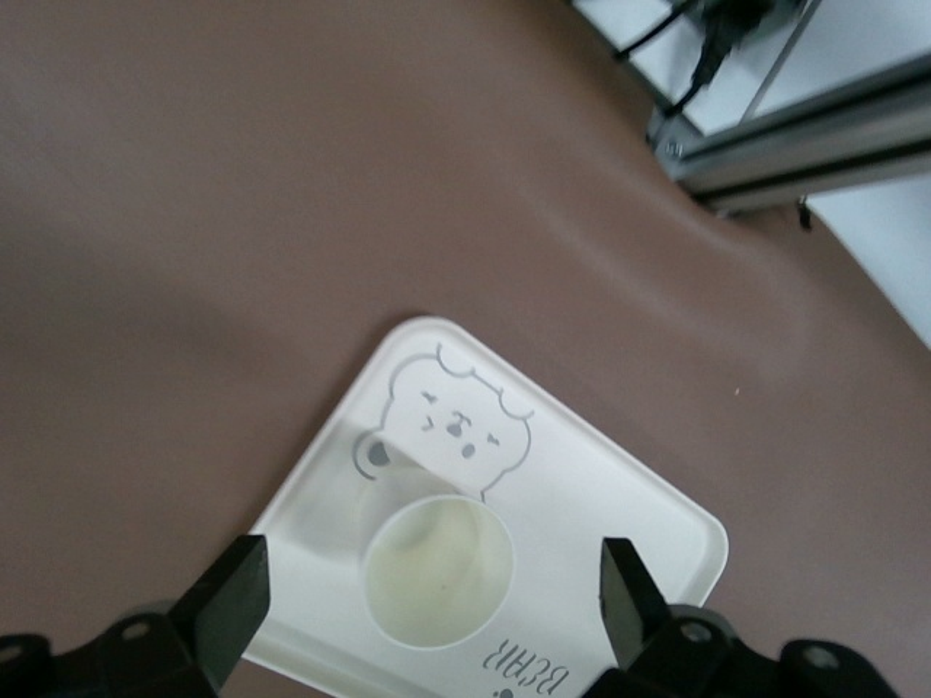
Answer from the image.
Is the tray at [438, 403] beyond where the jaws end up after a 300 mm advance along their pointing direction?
nope
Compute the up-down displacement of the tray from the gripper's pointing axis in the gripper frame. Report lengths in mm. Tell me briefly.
About 18 mm up.
